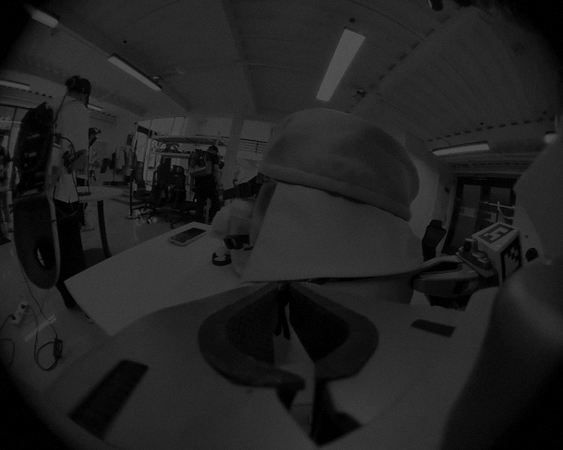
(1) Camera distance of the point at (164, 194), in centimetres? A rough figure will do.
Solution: Its depth is about 232cm.
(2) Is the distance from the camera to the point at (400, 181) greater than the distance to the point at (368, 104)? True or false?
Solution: False
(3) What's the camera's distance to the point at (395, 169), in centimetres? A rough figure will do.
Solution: Close to 16cm.
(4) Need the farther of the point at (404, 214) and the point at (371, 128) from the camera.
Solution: It would be the point at (404, 214).
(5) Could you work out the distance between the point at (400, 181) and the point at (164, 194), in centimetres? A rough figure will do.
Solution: 340cm or so.
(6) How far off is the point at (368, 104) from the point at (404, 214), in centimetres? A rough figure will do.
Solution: About 280cm.
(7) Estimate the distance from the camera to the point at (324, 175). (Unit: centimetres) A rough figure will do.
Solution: About 17cm.
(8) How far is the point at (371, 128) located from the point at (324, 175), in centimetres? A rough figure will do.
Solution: It comes to 10cm.
